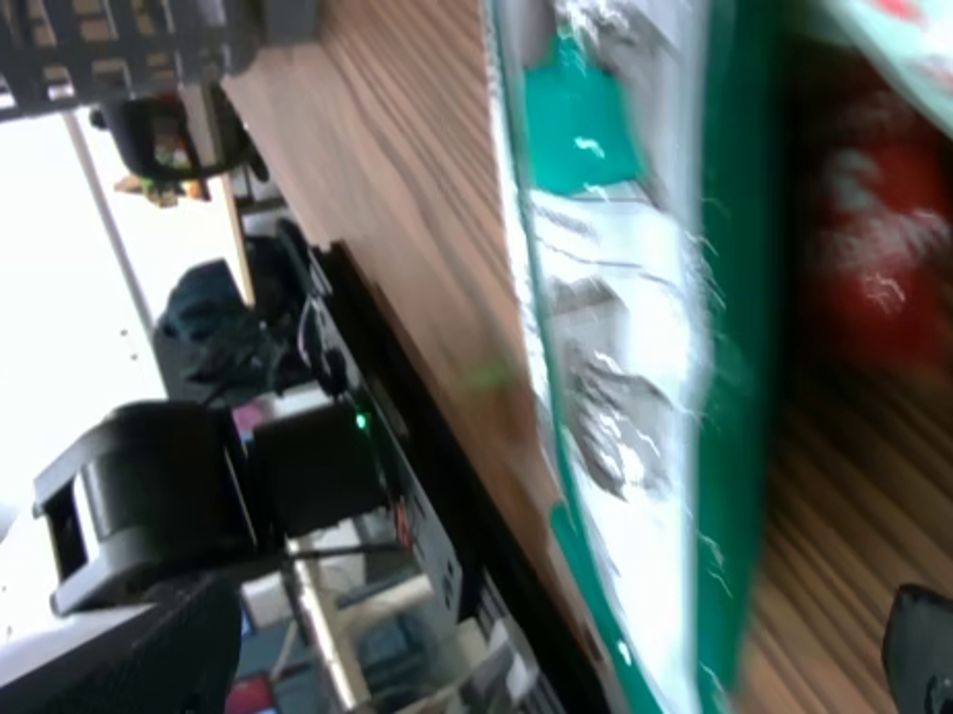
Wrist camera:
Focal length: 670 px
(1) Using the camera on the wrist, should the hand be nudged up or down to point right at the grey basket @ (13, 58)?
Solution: Up.
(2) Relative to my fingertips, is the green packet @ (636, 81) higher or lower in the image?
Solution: Higher.
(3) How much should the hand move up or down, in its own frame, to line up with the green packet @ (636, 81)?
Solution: 0.069 meters up.
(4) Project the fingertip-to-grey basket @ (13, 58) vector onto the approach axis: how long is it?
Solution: ~0.233 meters.
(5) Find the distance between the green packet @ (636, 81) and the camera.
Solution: ~0.082 meters.
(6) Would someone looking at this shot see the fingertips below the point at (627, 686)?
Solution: No.
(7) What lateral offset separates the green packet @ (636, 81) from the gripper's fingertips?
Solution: 0.009 meters right.
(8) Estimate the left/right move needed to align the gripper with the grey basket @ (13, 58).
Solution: 0.232 meters left.
